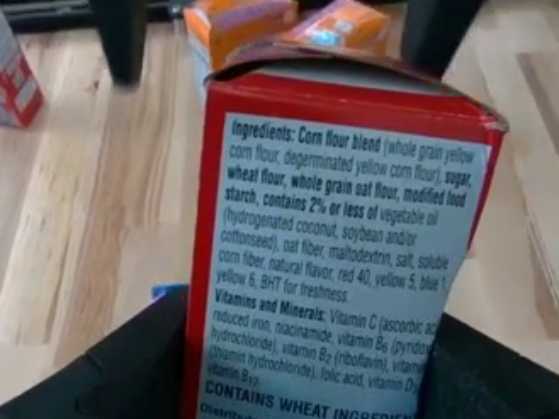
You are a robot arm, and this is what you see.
What's the length of the vector from the surface at [87, 117] to the surface at [89, 206]? Answer in a sentence.
Answer:
They're about 4.1 inches apart.
Tell me how far it is between the surface at [496, 94] and the red cereal box at pixel [332, 262]. Tell me briefly.
Answer:
19.0 inches
In terms of distance to the camera, which is greater: the red cereal box at pixel [332, 262] or the surface at [454, 16]? Answer in a sentence.
Answer:
The surface at [454, 16] is more distant.
